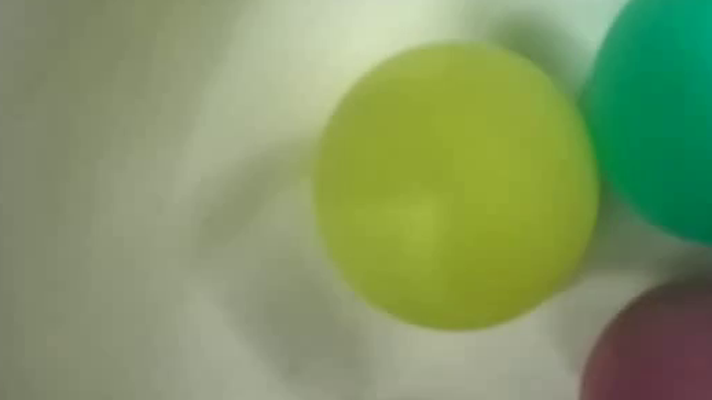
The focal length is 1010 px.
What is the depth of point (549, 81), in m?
0.138
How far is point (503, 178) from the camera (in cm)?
13.3
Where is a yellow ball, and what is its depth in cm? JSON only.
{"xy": [458, 189], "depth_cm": 13.3}
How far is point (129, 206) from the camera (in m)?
0.134
